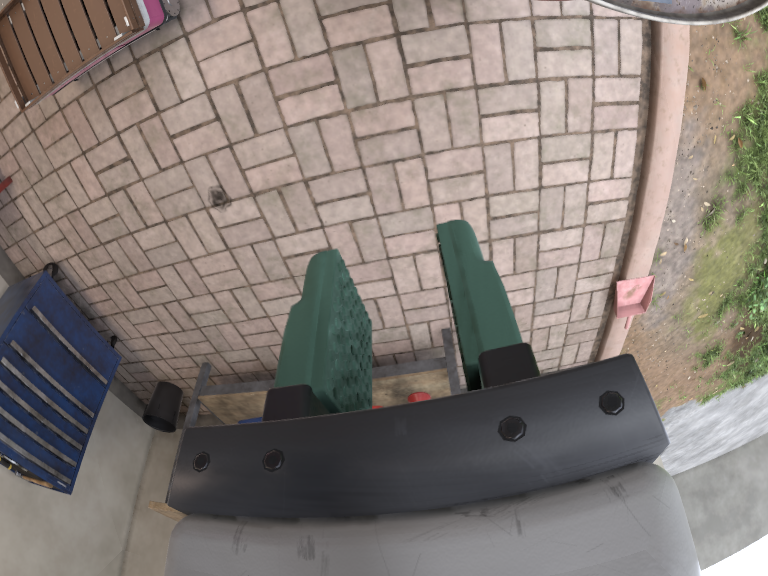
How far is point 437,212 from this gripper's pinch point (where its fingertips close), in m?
1.319

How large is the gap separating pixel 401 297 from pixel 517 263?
1.731 ft

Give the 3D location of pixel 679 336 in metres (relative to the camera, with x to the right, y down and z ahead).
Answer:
(1.943, 0.319, 2.018)

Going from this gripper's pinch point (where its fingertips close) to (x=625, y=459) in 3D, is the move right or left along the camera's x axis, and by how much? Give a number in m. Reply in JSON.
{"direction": "right", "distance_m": 0.032}

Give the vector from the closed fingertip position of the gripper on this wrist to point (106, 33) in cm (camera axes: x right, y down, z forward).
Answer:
(-72.0, -65.2, 53.1)

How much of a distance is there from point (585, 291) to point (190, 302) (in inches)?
75.22

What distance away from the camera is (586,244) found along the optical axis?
4.962 ft

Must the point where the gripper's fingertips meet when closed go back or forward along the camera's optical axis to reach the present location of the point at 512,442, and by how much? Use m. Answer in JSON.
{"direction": "back", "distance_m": 0.075}

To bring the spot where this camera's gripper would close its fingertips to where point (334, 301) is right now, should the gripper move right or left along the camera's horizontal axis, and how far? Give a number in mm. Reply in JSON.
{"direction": "left", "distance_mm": 19}

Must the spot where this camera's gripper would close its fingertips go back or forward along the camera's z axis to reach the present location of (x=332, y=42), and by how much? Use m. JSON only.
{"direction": "forward", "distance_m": 0.847}

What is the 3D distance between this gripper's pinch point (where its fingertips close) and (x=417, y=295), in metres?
1.576

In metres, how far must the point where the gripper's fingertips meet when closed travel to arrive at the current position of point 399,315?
1.663

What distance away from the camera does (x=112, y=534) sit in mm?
1712

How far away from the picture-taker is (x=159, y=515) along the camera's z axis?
6.371ft

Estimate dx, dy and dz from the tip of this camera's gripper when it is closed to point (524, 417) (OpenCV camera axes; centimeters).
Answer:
(1.8, 2.5, -7.2)

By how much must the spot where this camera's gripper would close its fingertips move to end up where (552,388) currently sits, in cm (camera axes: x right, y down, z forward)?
(2.3, 2.0, -7.0)

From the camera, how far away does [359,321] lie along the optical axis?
0.128 m

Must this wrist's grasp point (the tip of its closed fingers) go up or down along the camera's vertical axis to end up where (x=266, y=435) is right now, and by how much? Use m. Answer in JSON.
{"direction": "down", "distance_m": 0.032}

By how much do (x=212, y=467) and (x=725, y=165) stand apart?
6.583 ft

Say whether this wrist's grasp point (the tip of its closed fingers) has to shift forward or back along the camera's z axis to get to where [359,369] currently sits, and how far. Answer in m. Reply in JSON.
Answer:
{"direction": "back", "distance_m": 0.018}
